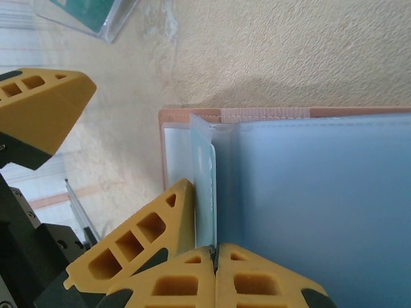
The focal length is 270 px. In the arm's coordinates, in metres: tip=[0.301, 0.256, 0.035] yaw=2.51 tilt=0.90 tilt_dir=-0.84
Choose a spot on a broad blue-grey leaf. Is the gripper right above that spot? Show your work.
Broad blue-grey leaf: at (326, 203)
Where the gripper would land: (261, 235)
Offset right in the image ≈ 0.024 m
Offset up in the image ≈ 0.023 m
Image right, in the arm's axes = (cos(yaw), sin(yaw)) = (cos(2.51), sin(2.51)) = (-0.807, 0.590)
Image up, in the arm's axes = (-sin(yaw), cos(yaw)) = (-0.590, -0.807)
Move = offset right * image right + offset up * image up = 0.024 * (-0.807, 0.590) + 0.023 * (-0.590, -0.807) = (-0.033, -0.004) m
Goal = tip + move = (0.301, 0.256) + (-0.033, -0.004) = (0.268, 0.252) m
Distance to move = sqrt((-0.033)^2 + (-0.004)^2) = 0.033 m
Lined up (within 0.02 m)? 0.033 >= 0.02, so no
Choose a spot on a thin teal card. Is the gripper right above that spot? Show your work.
Thin teal card: at (203, 183)
Where the gripper would land: (261, 235)
Offset right in the image ≈ -0.024 m
Offset up in the image ≈ 0.018 m
Image right, in the arm's axes = (cos(yaw), sin(yaw)) = (cos(2.51), sin(2.51)) = (-0.807, 0.590)
Image up, in the arm's axes = (-sin(yaw), cos(yaw)) = (-0.590, -0.807)
Move = offset right * image right + offset up * image up = -0.024 * (-0.807, 0.590) + 0.018 * (-0.590, -0.807) = (0.009, -0.029) m
Goal = tip + move = (0.301, 0.256) + (0.009, -0.029) = (0.310, 0.227) m
Distance to move = sqrt(0.009^2 + (-0.029)^2) = 0.030 m
Lined up (within 0.02 m)? 0.030 >= 0.02, so no
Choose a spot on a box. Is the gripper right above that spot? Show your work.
Box: at (103, 27)
Where the gripper would land: (261, 235)
Offset right in the image ≈ -0.147 m
Offset up in the image ≈ 0.096 m
Image right, in the arm's axes = (cos(yaw), sin(yaw)) = (cos(2.51), sin(2.51)) = (-0.807, 0.590)
Image up, in the arm's axes = (-sin(yaw), cos(yaw)) = (-0.590, -0.807)
Move = offset right * image right + offset up * image up = -0.147 * (-0.807, 0.590) + 0.096 * (-0.590, -0.807) = (0.062, -0.164) m
Goal = tip + move = (0.301, 0.256) + (0.062, -0.164) = (0.363, 0.092) m
Distance to move = sqrt(0.062^2 + (-0.164)^2) = 0.175 m
Lined up (within 0.02 m)? 0.175 >= 0.02, so no
